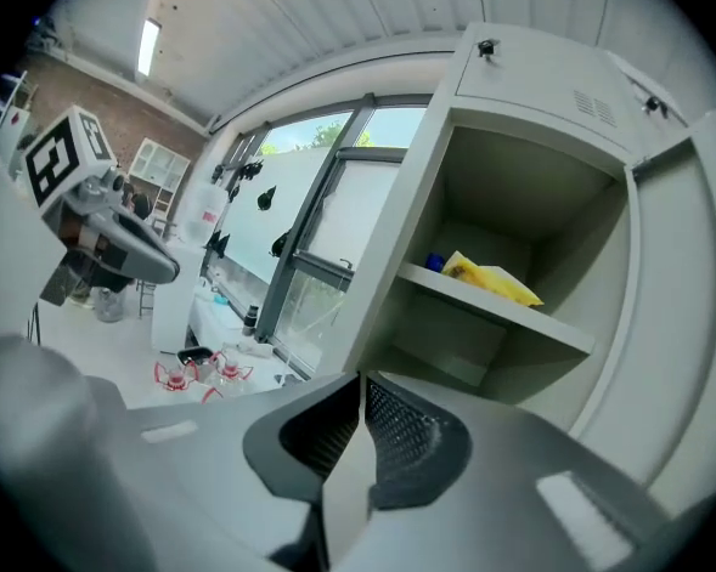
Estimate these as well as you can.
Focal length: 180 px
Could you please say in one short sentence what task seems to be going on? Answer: A gripper seems to be working at an open cabinet, perhaps to take out or put away items on its shelf.
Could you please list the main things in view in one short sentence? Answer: In view are a gripper, an open cabinet with a yellow item on its shelf, windows, a ceiling light, another robotic device with a black-and-white marker, and clear containers with red tops.
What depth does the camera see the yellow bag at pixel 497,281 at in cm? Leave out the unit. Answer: 19.6
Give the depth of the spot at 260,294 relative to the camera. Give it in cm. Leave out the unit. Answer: 147.4
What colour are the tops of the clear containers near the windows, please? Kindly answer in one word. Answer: Red
